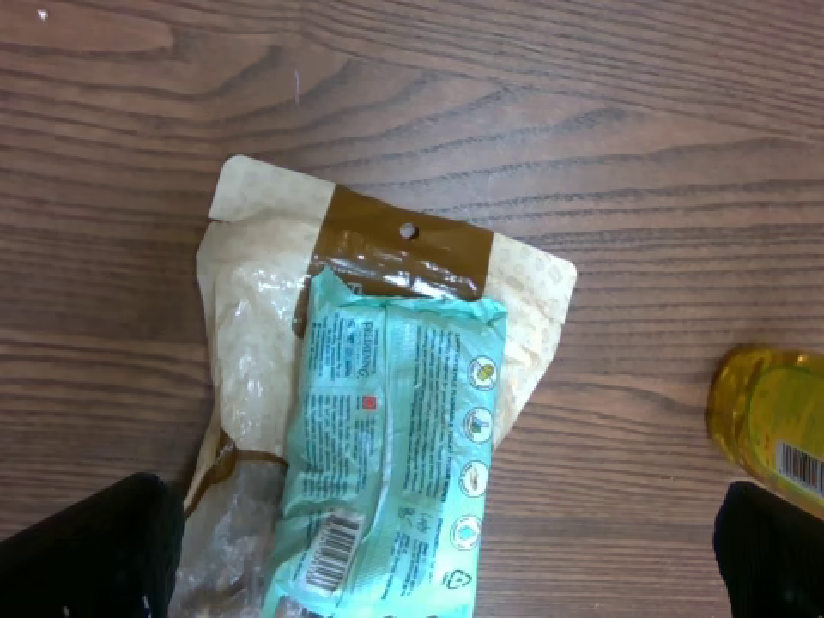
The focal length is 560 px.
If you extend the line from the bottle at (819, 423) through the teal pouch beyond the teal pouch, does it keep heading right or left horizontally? left
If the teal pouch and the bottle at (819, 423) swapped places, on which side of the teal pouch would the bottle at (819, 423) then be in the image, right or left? left
